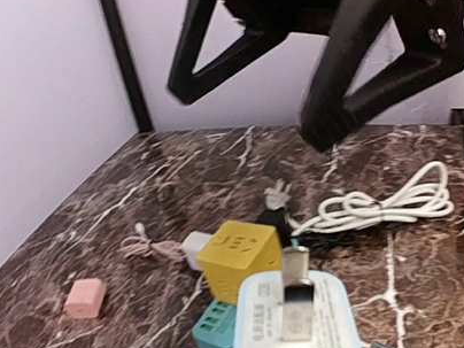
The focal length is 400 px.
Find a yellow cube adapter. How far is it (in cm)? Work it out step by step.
Location: (241, 250)
Edges: (208, 281), (273, 228)
Apparent size = sqrt((273 - 208)^2 + (281 - 228)^2) = 84 px
Actual size: about 8.0 cm
Distance = focal length * actual size / apparent size = 400 * 8.0 / 84 = 38.1 cm
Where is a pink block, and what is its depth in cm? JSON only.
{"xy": [83, 304], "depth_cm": 42.5}
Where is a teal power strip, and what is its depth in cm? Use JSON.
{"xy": [213, 333], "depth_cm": 35.6}
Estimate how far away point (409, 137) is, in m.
0.662
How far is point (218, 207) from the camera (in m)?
0.585
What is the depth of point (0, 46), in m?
0.560
